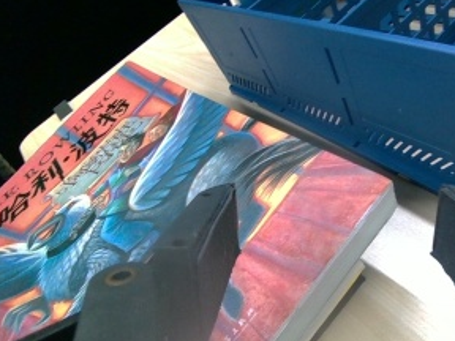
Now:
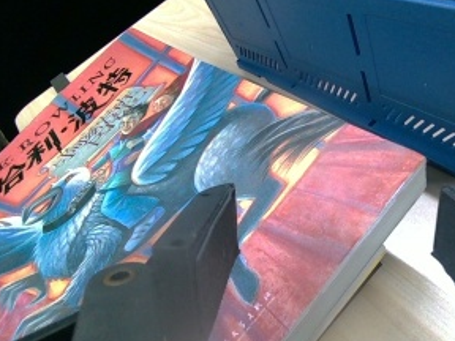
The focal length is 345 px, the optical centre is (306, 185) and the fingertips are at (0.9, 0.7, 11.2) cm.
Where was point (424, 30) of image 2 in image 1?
[393, 63]
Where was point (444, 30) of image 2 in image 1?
[410, 64]
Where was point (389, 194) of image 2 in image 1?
[358, 216]
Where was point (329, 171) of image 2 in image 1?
[306, 195]
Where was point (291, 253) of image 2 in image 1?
[272, 272]
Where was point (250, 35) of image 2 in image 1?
[240, 64]
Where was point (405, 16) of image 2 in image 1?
[375, 51]
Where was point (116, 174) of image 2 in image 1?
[114, 201]
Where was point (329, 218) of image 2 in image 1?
[306, 239]
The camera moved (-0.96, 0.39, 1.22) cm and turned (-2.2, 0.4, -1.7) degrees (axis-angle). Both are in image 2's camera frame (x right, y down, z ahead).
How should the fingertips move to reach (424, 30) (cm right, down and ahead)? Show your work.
Same point in image 1: (393, 63)
Lens distortion: small
Without the rotation = (393, 63) rotated by (2.2, -0.4, 1.7) degrees = (395, 51)
Parallax in x = 395 − 424 = -29 px
Pixels from centre = 395 − 306 = 89 px
Depth = (focal length × move right − pixels from centre × move ahead) / parallax = (345 × (-0.96) − 89 × 1.22) / (-29) = (-331.2 − 108.58) / (-29) = -439.78 / (-29) = 15.2 cm
Right of the camera = (x − centre x) × depth / focal length = (424 − 306) × 15.2 / 345 = 5.2 cm
Down from the camera = (y − centre y) × depth / focal length = (30 − 185) × 15.2 / 345 = -6.8 cm
From the fingertips = (right, down, depth) − fingertips = (5.2, -6.8, 15.2) − (0.9, 0.7, 11.2) = (4.3, -7.5, 4.0) cm
If I closed now, would that point be between the fingertips? no
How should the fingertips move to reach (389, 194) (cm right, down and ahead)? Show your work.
Same point in image 1: (358, 216)
Lens distortion: small
Without the rotation = (358, 216) rotated by (2.2, -0.4, 1.7) degrees = (355, 204)
Parallax in x = 355 − 389 = -34 px
Pixels from centre = 355 − 306 = 49 px
Depth = (focal length × move right − pixels from centre × move ahead) / parallax = (345 × (-0.96) − 49 × 1.22) / (-34) = (-331.2 − 59.78) / (-34) = -390.98 / (-34) = 11.5 cm
Right of the camera = (x − centre x) × depth / focal length = (389 − 306) × 11.5 / 345 = 2.8 cm
Down from the camera = (y − centre y) × depth / focal length = (194 − 185) × 11.5 / 345 = 0.3 cm
From the fingertips = (right, down, depth) − fingertips = (2.8, 0.3, 11.5) − (0.9, 0.7, 11.2) = (1.9, -0.4, 0.3) cm
If I closed now, would that point be between the fingertips? yes
